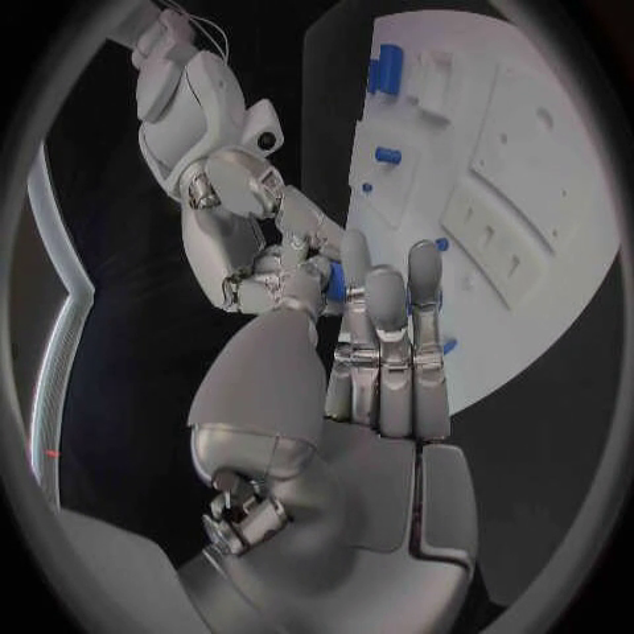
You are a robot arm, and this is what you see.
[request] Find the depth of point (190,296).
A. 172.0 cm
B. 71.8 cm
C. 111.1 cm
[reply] B. 71.8 cm
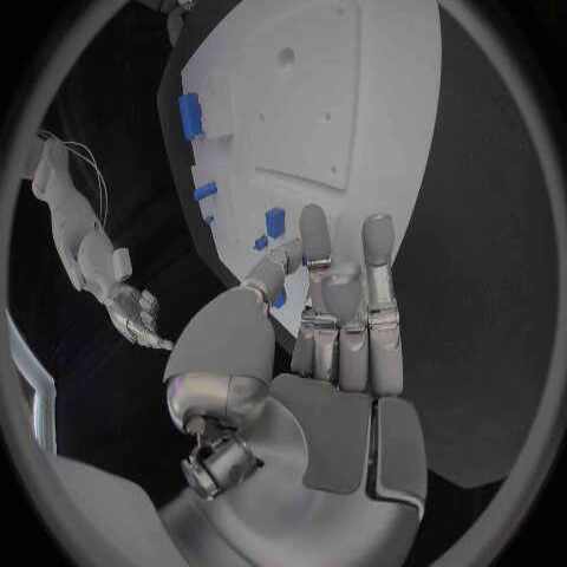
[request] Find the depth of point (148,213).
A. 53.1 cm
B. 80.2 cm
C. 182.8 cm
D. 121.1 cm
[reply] B. 80.2 cm
